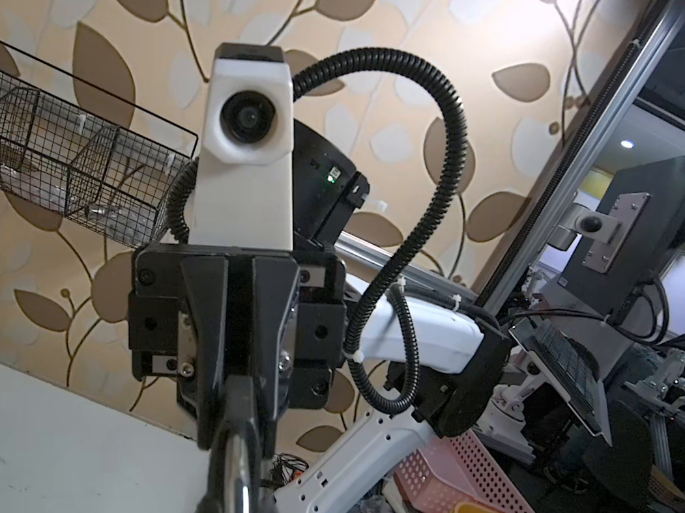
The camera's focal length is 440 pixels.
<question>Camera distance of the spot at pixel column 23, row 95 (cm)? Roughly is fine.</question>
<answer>57</answer>
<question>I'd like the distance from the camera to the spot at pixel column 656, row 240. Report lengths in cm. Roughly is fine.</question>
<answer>65</answer>
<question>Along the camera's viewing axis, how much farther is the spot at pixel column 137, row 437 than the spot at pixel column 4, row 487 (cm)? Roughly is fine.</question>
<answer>20</answer>
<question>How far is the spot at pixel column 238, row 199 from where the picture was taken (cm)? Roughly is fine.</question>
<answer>20</answer>
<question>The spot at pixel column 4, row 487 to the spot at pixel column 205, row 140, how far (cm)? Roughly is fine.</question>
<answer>58</answer>
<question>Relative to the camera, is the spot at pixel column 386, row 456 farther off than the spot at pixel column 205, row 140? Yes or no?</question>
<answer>yes</answer>
